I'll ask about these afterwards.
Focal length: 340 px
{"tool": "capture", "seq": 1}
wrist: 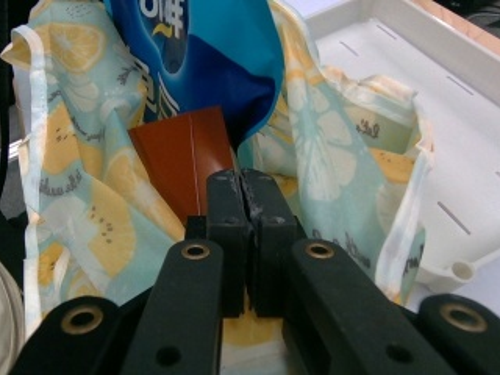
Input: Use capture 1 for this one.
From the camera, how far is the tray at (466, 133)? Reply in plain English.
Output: Relative to the camera, the tray at (466, 133) sits at a depth of 35.1 cm.
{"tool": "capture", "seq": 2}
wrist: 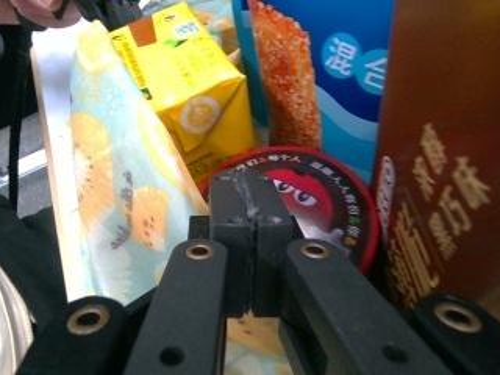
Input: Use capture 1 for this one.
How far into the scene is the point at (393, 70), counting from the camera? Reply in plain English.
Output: Measured from the camera, the point at (393, 70) is 40.5 cm away.
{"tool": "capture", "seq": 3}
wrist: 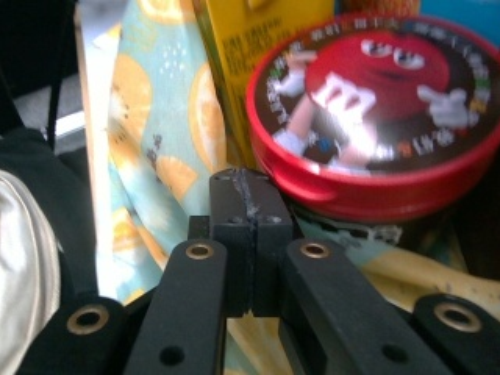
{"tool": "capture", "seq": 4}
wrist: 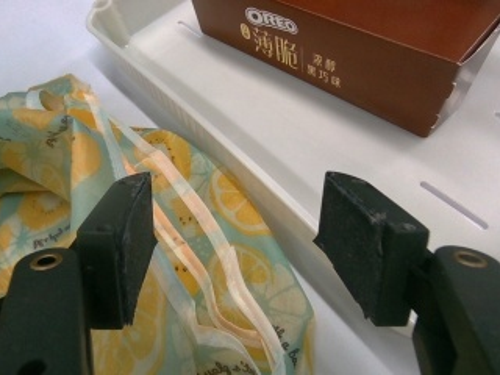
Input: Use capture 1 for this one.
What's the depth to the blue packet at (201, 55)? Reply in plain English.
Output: Along the camera's viewing axis, the blue packet at (201, 55) is 15.2 cm out.
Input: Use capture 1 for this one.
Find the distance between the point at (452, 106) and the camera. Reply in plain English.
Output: Relative to the camera, the point at (452, 106) sits at a depth of 37.0 cm.
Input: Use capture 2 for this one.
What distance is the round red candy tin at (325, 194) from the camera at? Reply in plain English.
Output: The distance from the camera to the round red candy tin at (325, 194) is 12.0 cm.
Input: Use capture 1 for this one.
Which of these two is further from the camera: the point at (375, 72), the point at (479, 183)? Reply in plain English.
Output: Of the point at (375, 72) and the point at (479, 183), the one sitting further away is the point at (375, 72).
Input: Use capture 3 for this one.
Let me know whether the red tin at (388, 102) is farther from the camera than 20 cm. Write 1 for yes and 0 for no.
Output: 0
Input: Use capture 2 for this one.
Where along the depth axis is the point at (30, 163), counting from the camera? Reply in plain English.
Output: The camera sees the point at (30, 163) at a depth of 119.0 cm.
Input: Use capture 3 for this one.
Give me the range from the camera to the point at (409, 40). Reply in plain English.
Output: From where the picture was taken, the point at (409, 40) is about 9.6 cm away.
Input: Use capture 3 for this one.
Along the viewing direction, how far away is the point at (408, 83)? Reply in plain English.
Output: Measured from the camera, the point at (408, 83) is 8.6 cm away.
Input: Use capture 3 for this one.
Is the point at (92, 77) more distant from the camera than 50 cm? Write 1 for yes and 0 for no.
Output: 0
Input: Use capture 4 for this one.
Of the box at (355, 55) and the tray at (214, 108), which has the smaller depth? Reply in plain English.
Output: Comparing the box at (355, 55) with the tray at (214, 108), the nearer to the camera is the box.
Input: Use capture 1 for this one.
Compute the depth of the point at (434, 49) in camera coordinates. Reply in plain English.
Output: The range from the camera to the point at (434, 49) is 40.2 cm.
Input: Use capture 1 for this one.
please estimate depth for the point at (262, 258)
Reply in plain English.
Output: Along the camera's viewing axis, the point at (262, 258) is 8.4 cm out.
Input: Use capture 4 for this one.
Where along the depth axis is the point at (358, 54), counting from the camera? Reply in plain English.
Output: The distance from the camera to the point at (358, 54) is 18.3 cm.
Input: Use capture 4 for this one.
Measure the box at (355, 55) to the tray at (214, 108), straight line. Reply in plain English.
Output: A straight line from the box at (355, 55) to the tray at (214, 108) would be 9.4 cm long.
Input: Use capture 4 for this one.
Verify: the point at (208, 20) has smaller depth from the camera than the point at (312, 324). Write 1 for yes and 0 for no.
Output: 0
